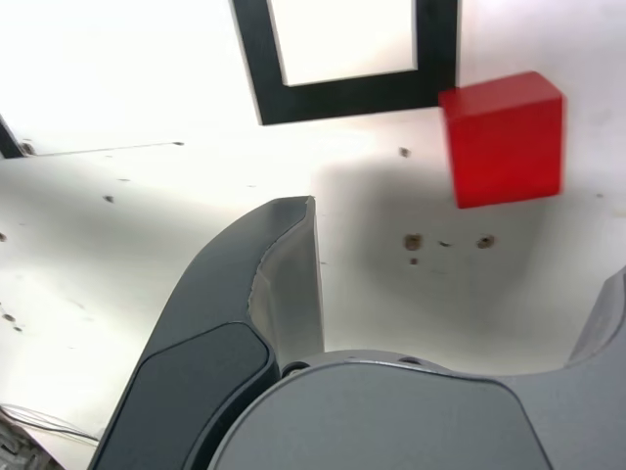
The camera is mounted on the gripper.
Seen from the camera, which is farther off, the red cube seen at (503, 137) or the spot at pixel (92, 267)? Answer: spot at pixel (92, 267)
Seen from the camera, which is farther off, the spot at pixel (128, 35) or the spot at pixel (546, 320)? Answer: spot at pixel (546, 320)
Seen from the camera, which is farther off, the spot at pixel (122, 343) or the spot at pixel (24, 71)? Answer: spot at pixel (122, 343)
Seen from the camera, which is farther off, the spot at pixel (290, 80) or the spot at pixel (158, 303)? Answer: spot at pixel (158, 303)
